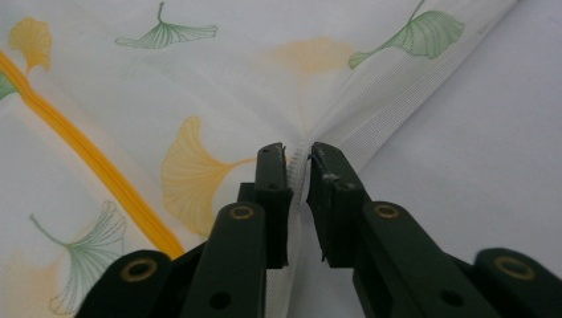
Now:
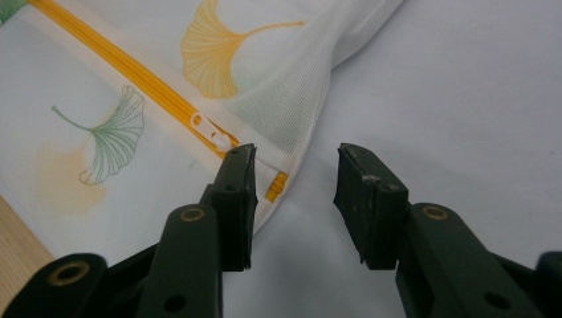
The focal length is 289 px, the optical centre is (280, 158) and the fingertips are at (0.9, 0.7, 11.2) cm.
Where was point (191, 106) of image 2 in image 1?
[174, 237]
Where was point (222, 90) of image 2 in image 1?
[204, 227]
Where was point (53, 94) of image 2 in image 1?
[33, 198]
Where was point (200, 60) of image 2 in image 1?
[183, 189]
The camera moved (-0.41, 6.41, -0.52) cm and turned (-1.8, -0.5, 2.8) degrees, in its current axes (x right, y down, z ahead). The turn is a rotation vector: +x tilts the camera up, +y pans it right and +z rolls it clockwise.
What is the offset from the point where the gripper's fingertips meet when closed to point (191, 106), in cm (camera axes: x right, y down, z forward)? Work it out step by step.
Match in image 1: (174, 237)
Lens distortion: small
With the camera's turn undone = (174, 237) rotated by (1.8, 0.5, -2.8) degrees = (181, 232)
Disparity in y = 232 - 106 = 126 px
Pixels from centre = 232 - 158 = 74 px
Depth = (focal length * move down - pixels from centre * move ahead) / disparity = (289 * 6.41 - 74 * (-0.52)) / 126 = (1852.49 - (-38.48)) / 126 = 1890.97 / 126 = 15.0 cm
Right of the camera = (x - centre x) * depth / focal length = (191 - 280) * 15.0 / 289 = -4.6 cm
Down from the camera = (y - centre y) * depth / focal length = (106 - 158) * 15.0 / 289 = -2.7 cm
From the fingertips = (right, down, depth) - fingertips = (-4.6, -2.7, 15.0) - (0.9, 0.7, 11.2) = (-5.5, -3.4, 3.8) cm
Would closing now pinch that exact spot? no
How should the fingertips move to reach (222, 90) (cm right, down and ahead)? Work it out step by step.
Match in image 1: (204, 227)
Lens distortion: small
With the camera's turn undone = (204, 227) rotated by (1.8, 0.5, -2.8) degrees = (210, 221)
Disparity in y = 221 - 90 = 131 px
Pixels from centre = 221 - 158 = 63 px
Depth = (focal length * move down - pixels from centre * move ahead) / disparity = (289 * 6.41 - 63 * (-0.52)) / 131 = (1852.49 - (-32.76)) / 131 = 1885.25 / 131 = 14.4 cm
Right of the camera = (x - centre x) * depth / focal length = (222 - 280) * 14.4 / 289 = -2.9 cm
Down from the camera = (y - centre y) * depth / focal length = (90 - 158) * 14.4 / 289 = -3.4 cm
From the fingertips = (right, down, depth) - fingertips = (-2.9, -3.4, 14.4) - (0.9, 0.7, 11.2) = (-3.8, -4.1, 3.2) cm
Would closing now pinch that exact spot? no
